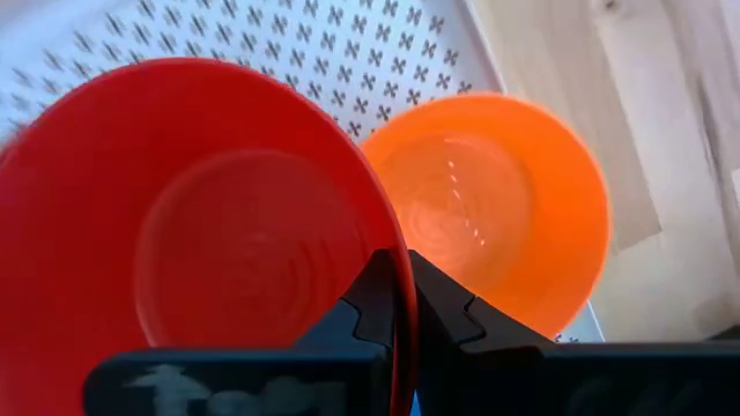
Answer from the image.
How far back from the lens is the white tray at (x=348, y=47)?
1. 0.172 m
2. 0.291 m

1

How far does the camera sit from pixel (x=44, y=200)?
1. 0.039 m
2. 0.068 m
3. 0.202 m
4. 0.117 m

4

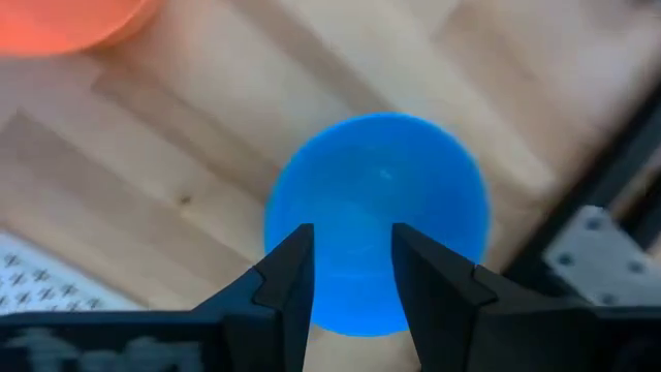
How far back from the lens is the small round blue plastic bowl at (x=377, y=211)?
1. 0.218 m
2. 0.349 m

1

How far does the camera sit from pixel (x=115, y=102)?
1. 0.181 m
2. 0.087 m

1

